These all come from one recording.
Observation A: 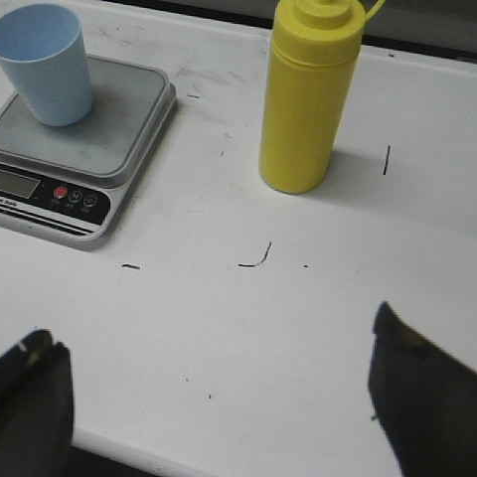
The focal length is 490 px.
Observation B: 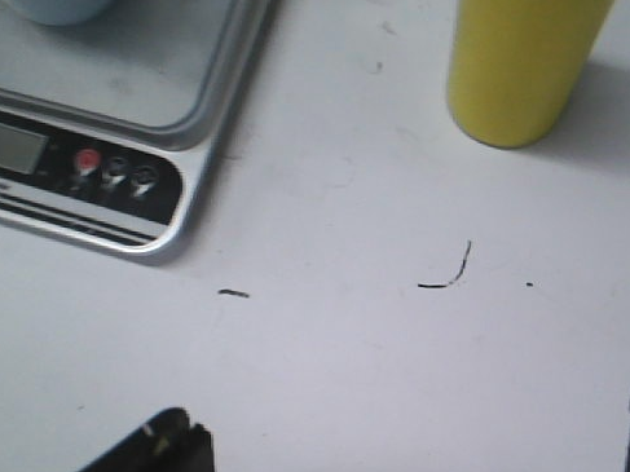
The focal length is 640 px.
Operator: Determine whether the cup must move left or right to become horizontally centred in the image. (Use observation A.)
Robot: right
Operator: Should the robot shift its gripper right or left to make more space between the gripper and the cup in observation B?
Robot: left
